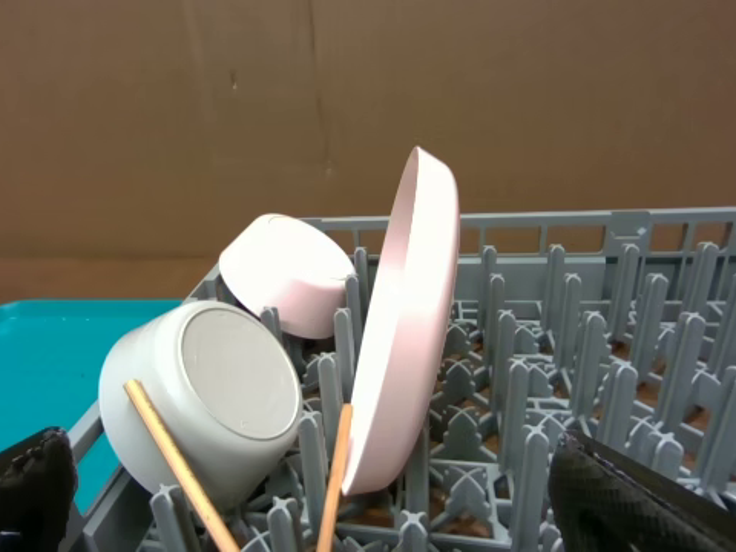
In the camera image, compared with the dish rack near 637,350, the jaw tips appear lower.
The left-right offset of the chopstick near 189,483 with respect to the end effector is 52 millimetres to the left.
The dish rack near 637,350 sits 370 millimetres from the gripper's fingertips.
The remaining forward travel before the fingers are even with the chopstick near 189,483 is 85 millimetres.
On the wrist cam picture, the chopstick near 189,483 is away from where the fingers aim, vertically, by 100 millimetres down.
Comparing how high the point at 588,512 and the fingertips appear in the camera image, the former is lower.
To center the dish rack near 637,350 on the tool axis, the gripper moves 244 millimetres to the right and 135 millimetres down.
